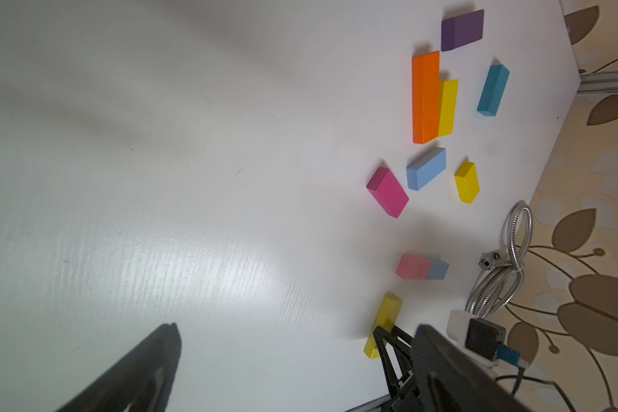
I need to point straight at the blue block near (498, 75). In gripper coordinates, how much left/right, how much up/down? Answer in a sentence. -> In the gripper frame, pointing the fingers straight at the blue block near (498, 75) calls for a shift of 27.9 cm to the right and 8.2 cm up.
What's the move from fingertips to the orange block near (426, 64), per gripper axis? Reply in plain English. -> 13.7 cm to the right, 9.3 cm up and 22.7 cm forward, relative to the hand.
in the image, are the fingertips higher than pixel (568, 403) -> Yes.
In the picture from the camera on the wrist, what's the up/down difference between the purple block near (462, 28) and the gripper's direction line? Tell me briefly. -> A correction of 12.7 cm up.
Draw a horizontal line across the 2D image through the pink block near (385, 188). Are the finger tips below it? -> Yes.
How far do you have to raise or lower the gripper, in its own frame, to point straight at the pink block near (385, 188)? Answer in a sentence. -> The up/down move of the end effector in its own frame that lines it up with the pink block near (385, 188) is 2.4 cm down.
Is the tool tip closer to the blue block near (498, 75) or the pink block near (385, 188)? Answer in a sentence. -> The closer one is the pink block.
